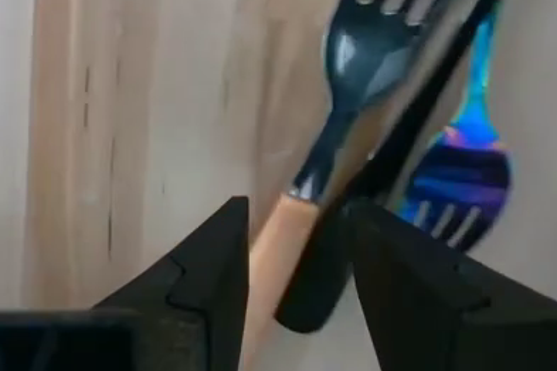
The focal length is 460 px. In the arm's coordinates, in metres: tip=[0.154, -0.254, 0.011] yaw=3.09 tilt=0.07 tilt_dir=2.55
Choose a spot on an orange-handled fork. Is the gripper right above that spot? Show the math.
Orange-handled fork: pixel (346, 89)
Spot straight below the gripper: (295, 190)
Gap right in the image ≈ 0.012 m
Gap up in the image ≈ 0.027 m
Image right, in the arm's axes = (cos(yaw), sin(yaw)) = (cos(3.09), sin(3.09)) = (-0.999, 0.052)
Image up, in the arm's axes = (-sin(yaw), cos(yaw)) = (-0.052, -0.999)
Move = gap right · image right + gap up · image up = 0.012 · (-0.999, 0.052) + 0.027 · (-0.052, -0.999) = (-0.013, -0.026) m
Target = tip + move = (0.154, -0.254) + (-0.013, -0.026) = (0.141, -0.280) m
Distance to move = √((-0.013)² + (-0.026)²) = 0.029 m
Lined up (within 0.02 m)? 0.029 ≥ 0.02, so no
